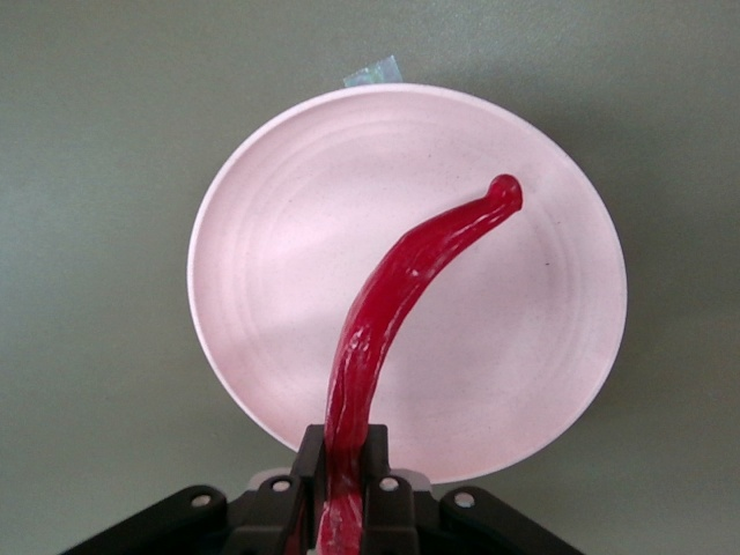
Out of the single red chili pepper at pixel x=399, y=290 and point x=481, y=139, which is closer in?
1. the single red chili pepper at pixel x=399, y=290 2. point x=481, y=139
1
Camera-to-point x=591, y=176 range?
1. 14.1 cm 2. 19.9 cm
2
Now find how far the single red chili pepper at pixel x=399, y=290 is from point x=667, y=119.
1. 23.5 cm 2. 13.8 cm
2
